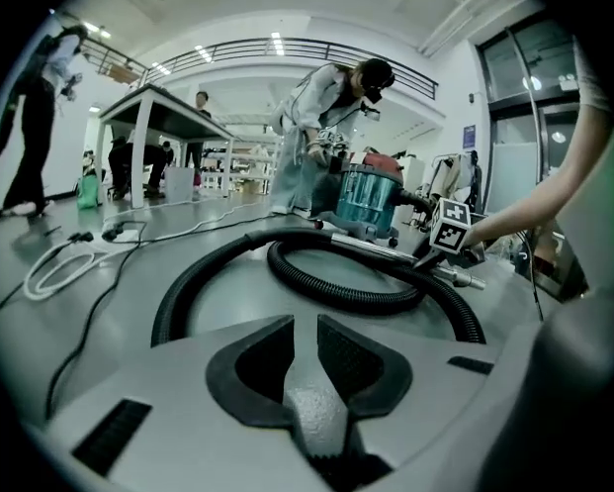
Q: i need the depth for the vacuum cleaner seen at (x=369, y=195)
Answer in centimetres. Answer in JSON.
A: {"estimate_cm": 59.9}
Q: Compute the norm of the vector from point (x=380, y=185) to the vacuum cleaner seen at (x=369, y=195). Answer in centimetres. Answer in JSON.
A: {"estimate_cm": 6.3}
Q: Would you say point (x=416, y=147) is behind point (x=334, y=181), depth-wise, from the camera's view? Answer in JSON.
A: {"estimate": true}
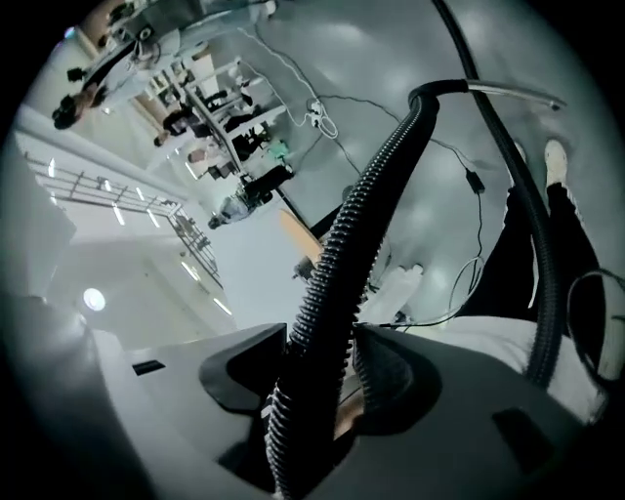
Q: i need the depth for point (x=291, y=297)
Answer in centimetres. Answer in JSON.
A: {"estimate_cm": 394.4}
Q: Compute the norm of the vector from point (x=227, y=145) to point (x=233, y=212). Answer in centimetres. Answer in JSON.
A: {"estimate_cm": 112.8}
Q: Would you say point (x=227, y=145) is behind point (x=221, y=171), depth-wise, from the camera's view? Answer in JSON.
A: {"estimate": false}
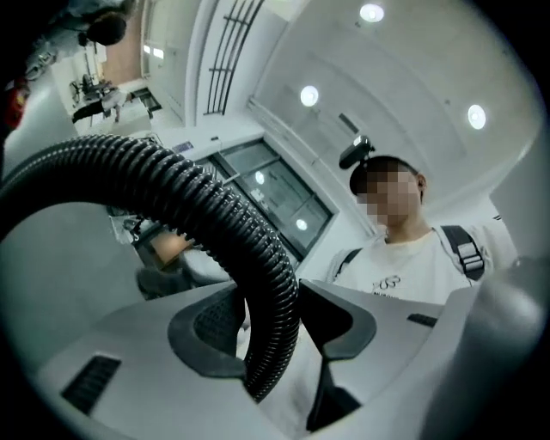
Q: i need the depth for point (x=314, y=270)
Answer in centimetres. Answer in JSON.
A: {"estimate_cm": 260.5}
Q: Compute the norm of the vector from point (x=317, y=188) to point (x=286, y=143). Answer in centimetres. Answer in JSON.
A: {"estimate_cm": 169.3}
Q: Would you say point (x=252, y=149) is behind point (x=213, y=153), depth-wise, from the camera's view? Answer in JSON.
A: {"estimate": true}
